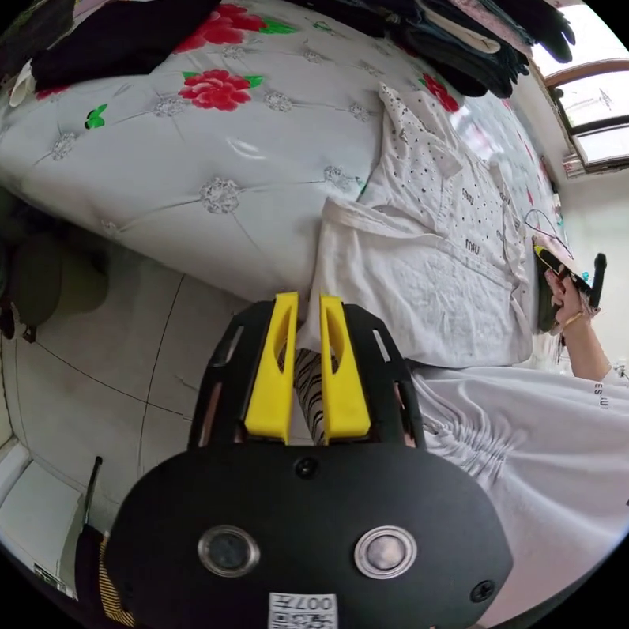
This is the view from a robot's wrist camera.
[INFO] farther item, the spot at pixel x=322, y=188 vs the spot at pixel x=441, y=340: the spot at pixel x=441, y=340
[INFO] farther item, the spot at pixel x=199, y=322 vs the spot at pixel x=357, y=374: the spot at pixel x=199, y=322
[INFO] farther item, the spot at pixel x=374, y=288 vs the spot at pixel x=249, y=401: the spot at pixel x=374, y=288
[INFO] camera depth of the spot at pixel x=380, y=189: 23.8 cm
